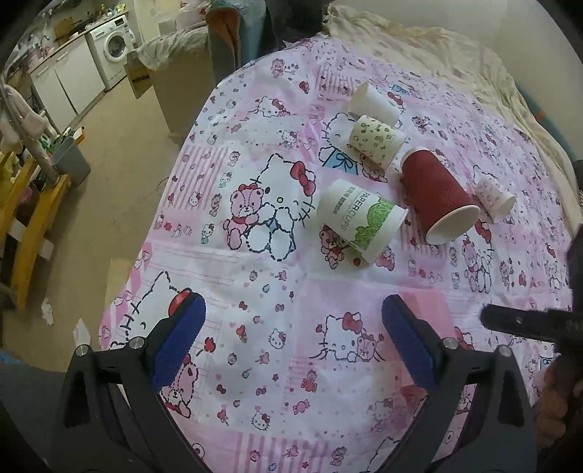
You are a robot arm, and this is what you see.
1. dist the spot at <208, 226> to the ribbed red cup near <438, 198>? Round it. Don't use digits.
Twenty-seven centimetres
2. Can you tell how far the pink cartoon-print bedspread near <291, 291> is from the camera? Round it. Don't use digits.
Twenty-two centimetres
3. What's the depth to the spot at <204, 186>? Round it. Don't use digits.
Twenty-seven centimetres
4. How long would a straight line from the spot at <157, 191> to the pink cartoon-print bedspread near <291, 291> be? Round it. Don't use digits.
Ninety-three centimetres
5. How far into the scene is the ribbed red cup near <438, 198>, counting from the camera? Round it. Don't use digits.
Twenty-three centimetres
6. The spot at <309, 299> closer than 50 centimetres to the lens?
Yep
7. how far away is the spot at <391, 254> from the camera in this shot
Round it. Don't use digits.
Twenty-five centimetres
8. I'd like to know which is nearer the camera: the spot at <157, 191> or the spot at <165, 248>.
The spot at <165, 248>
